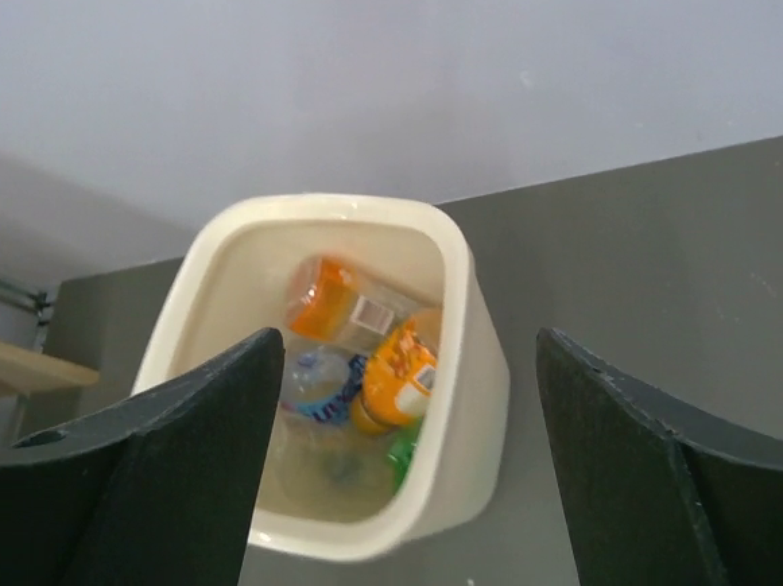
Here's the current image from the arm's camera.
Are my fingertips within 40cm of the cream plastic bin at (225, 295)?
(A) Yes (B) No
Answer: (A)
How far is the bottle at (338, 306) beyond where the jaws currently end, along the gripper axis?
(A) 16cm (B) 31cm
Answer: (A)
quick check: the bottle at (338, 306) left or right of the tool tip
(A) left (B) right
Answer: (A)
